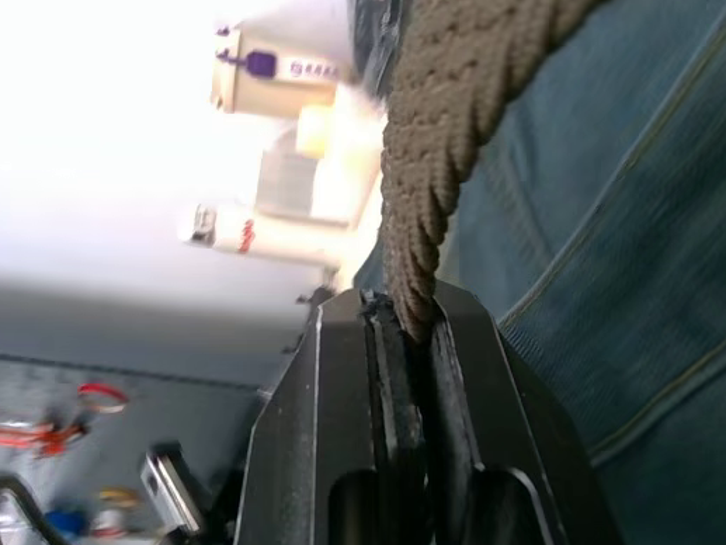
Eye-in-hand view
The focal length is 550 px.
<question>Give the depth of pixel column 325, row 0 relative to the camera. Tell me briefly.</question>
<answer>From the viewpoint of this photo, pixel column 325, row 0 is 25.3 in away.</answer>
<question>pixel column 471, row 378 further from lens than pixel column 628, row 66</question>
<answer>no</answer>
<question>What is the true 3D distance from pixel column 350, row 370 to pixel column 673, row 283? Tell me briefly.</question>
<answer>Measured point to point, pixel column 350, row 370 and pixel column 673, row 283 are 5.1 in apart.</answer>
<question>Estimate how far from the lens pixel column 569, row 422 is. Tell me briefly.</question>
<answer>Pixel column 569, row 422 is at a depth of 2.5 in.</answer>
<question>How far does pixel column 628, row 66 sit from pixel column 325, row 0? Tell me briefly.</question>
<answer>The estimated distance from pixel column 628, row 66 to pixel column 325, row 0 is 20.5 in.</answer>
<question>Range to pixel column 350, row 370? Tell me briefly.</question>
<answer>The z-distance from the camera to pixel column 350, row 370 is 2.6 in.</answer>
